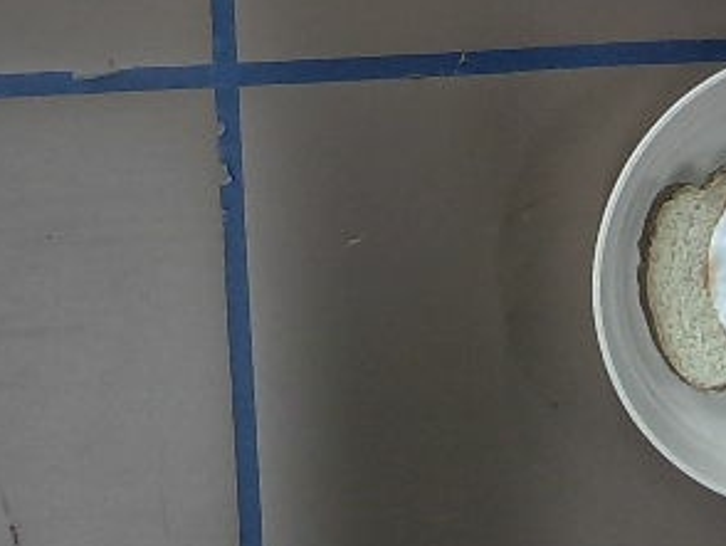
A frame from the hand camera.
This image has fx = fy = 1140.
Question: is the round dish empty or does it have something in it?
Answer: it has something in it

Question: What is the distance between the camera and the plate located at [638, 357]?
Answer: Depth: 49.1 centimeters.

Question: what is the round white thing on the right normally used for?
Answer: it's used for holding or serving food.

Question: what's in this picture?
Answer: a grey surface marked with crossing strips of blue tape, with part of a white dish holding a slice of bread at the right edge.

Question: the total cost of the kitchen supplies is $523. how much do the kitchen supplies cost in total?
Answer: $523

